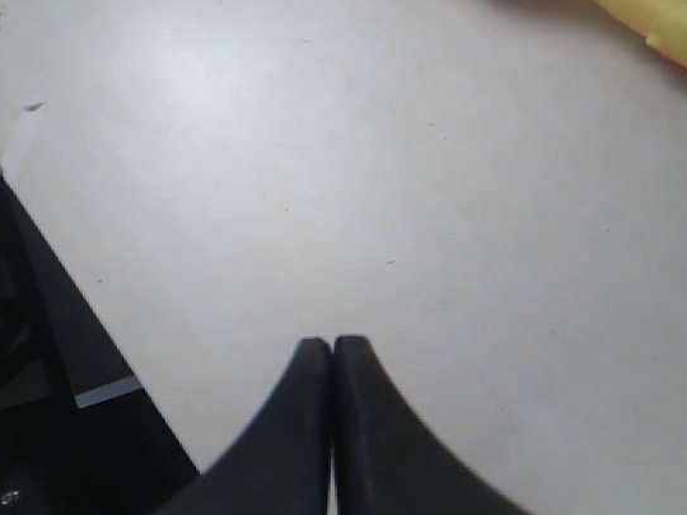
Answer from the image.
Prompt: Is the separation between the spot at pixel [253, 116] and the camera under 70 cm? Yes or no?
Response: Yes

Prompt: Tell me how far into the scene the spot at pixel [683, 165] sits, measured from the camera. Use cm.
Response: From the viewpoint of this photo, the spot at pixel [683, 165] is 36.4 cm away.

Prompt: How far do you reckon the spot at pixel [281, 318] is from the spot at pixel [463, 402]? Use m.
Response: From the spot at pixel [281, 318] to the spot at pixel [463, 402] it is 0.117 m.

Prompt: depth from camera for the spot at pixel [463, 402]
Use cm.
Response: In camera coordinates, the spot at pixel [463, 402] has a depth of 35.3 cm.

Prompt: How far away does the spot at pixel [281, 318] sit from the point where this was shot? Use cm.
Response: The distance between the lens and the spot at pixel [281, 318] is 38.8 cm.

